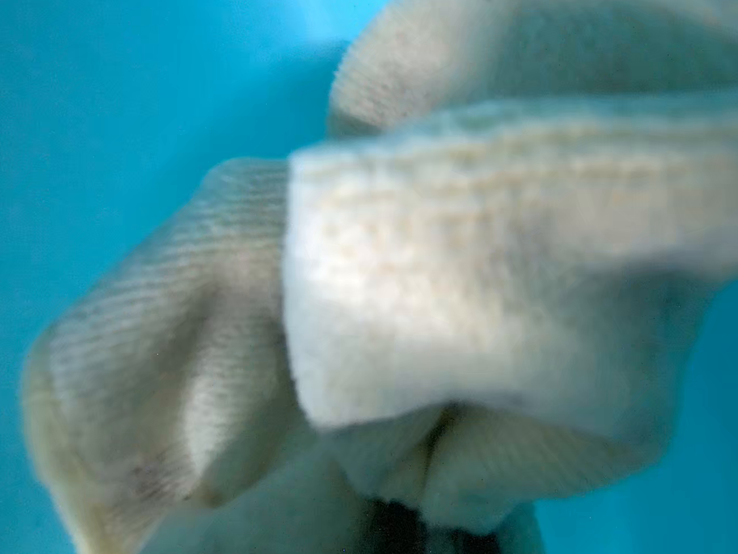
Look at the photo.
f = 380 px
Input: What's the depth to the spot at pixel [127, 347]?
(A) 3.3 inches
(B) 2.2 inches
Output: (A) 3.3 inches
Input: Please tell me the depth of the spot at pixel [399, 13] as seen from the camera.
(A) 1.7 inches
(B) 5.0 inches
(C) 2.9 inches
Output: (C) 2.9 inches
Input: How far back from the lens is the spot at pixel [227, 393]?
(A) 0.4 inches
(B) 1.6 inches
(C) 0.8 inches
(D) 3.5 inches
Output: (D) 3.5 inches
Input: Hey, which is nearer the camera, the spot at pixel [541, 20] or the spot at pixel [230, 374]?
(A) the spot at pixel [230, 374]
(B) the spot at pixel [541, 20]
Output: (B) the spot at pixel [541, 20]
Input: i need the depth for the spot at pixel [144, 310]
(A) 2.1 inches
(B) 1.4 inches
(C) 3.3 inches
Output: (C) 3.3 inches
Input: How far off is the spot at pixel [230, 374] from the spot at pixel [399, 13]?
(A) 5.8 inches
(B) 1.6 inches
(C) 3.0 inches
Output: (C) 3.0 inches
